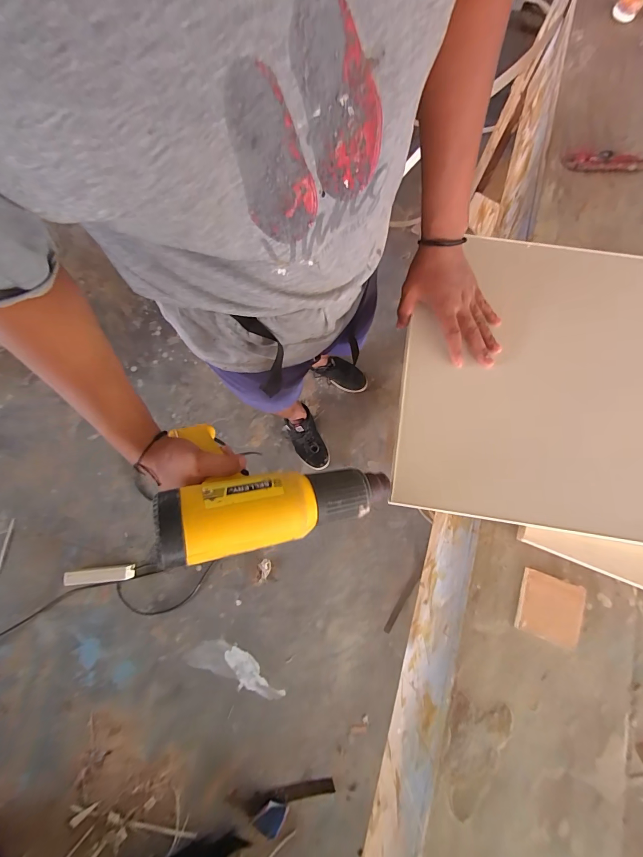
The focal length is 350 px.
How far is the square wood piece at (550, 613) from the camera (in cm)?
41.0
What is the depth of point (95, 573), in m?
1.110
